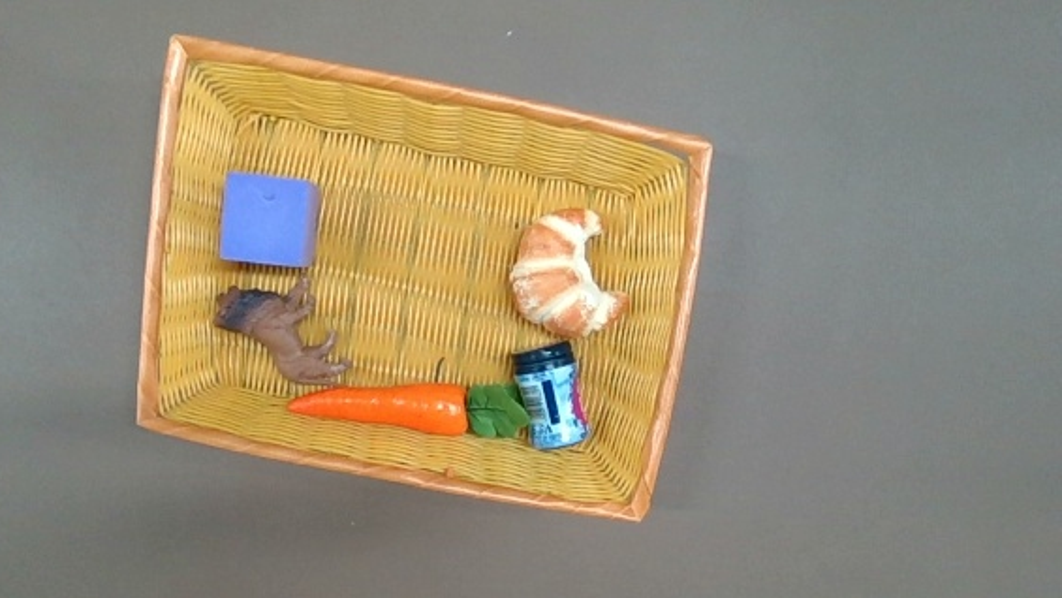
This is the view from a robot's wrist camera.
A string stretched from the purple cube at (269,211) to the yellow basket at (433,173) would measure 0.13 m.
